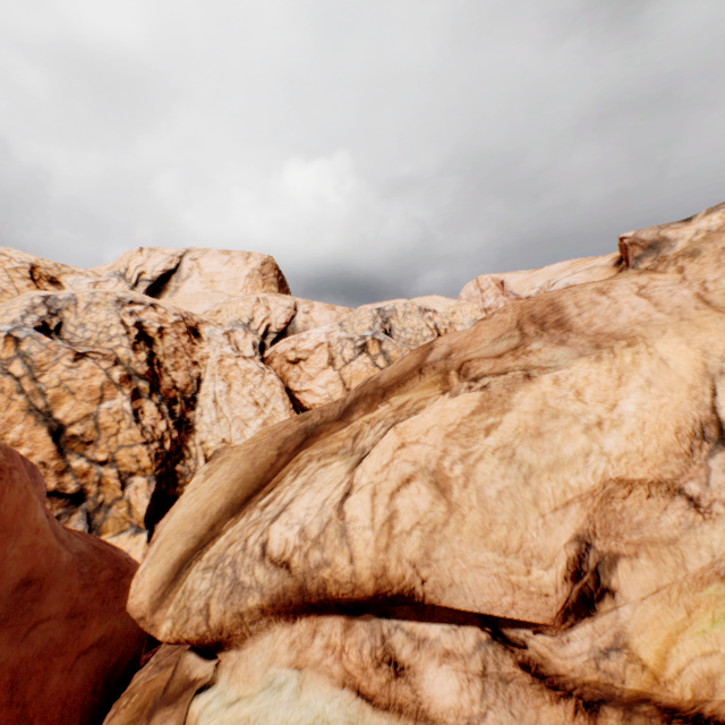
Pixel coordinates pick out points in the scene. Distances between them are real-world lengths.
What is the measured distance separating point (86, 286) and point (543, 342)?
7701 centimetres

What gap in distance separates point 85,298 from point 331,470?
28660 millimetres

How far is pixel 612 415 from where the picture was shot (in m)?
4.21

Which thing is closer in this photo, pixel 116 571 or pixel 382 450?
pixel 382 450

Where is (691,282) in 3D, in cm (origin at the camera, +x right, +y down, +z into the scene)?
(633, -154, 698)

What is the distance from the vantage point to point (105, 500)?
23.5m

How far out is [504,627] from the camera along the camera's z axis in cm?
402

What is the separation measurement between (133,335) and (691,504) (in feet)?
102

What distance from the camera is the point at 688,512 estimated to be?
4086 mm

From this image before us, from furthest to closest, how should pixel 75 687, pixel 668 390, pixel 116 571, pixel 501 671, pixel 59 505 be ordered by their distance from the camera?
pixel 59 505
pixel 116 571
pixel 75 687
pixel 668 390
pixel 501 671

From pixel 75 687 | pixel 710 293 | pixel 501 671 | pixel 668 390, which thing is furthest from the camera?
pixel 75 687

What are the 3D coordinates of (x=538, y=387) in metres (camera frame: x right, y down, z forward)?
(2.31, 0.33, 4.75)

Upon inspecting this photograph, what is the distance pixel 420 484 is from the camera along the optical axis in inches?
156

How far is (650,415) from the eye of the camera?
166 inches

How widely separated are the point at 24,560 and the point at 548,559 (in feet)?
30.7

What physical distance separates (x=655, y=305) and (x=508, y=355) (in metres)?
2.56

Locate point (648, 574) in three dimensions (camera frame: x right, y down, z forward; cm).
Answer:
(321, 238, 407)

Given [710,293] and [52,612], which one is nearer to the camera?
[710,293]

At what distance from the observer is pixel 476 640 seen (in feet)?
13.3

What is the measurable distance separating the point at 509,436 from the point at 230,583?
15.0 ft

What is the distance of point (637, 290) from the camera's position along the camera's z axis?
7383 mm

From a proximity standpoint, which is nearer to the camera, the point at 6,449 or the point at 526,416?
the point at 526,416

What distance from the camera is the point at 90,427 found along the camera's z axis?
2355 centimetres
